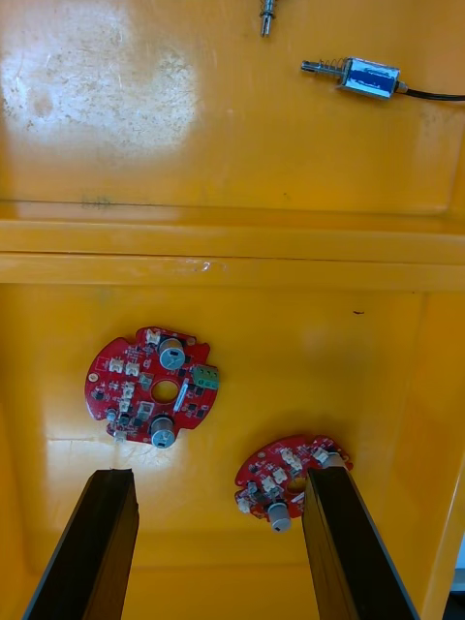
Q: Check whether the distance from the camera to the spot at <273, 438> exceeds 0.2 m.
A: Yes.
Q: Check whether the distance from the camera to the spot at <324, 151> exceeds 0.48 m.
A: No.
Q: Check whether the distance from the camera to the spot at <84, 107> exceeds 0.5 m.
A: No.
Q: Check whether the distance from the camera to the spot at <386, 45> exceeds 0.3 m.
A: No.
